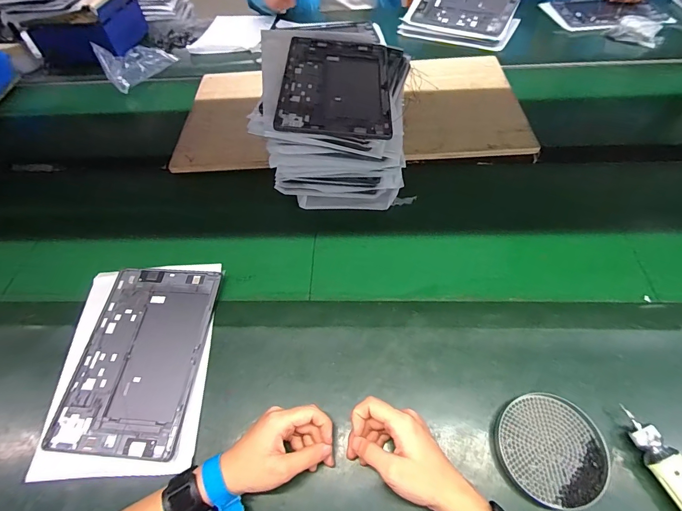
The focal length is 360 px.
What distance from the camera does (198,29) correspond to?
1.078 meters

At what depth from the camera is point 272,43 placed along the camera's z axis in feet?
2.032

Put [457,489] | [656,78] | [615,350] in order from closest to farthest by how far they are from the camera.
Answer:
[457,489]
[615,350]
[656,78]

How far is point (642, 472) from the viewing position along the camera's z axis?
39.1 centimetres

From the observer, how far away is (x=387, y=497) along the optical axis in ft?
1.301

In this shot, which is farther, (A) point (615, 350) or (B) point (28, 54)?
(B) point (28, 54)

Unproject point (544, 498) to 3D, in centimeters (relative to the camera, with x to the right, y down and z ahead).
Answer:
(21.9, 26.1, 38.2)

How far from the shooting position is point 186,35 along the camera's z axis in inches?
42.62

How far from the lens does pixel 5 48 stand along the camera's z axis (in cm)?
88.4

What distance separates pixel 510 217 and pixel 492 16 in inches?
22.62

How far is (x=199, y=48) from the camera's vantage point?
1.002 metres

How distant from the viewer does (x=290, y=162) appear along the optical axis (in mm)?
552

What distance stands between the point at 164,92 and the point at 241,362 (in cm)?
104.5

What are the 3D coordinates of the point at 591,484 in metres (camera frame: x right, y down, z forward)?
(0.270, 0.247, 0.384)

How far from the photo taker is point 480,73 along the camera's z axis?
0.803 meters

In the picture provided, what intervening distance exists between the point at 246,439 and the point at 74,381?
0.266 meters

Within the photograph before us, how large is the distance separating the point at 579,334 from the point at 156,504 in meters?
0.542

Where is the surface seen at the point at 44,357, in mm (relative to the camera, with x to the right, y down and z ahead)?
(-418, 144, 503)

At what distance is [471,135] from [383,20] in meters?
0.827

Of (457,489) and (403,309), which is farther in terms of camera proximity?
(403,309)

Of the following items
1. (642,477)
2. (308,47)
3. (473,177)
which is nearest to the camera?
(642,477)

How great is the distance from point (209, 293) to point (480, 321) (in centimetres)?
39.4

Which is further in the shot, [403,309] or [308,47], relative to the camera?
[308,47]
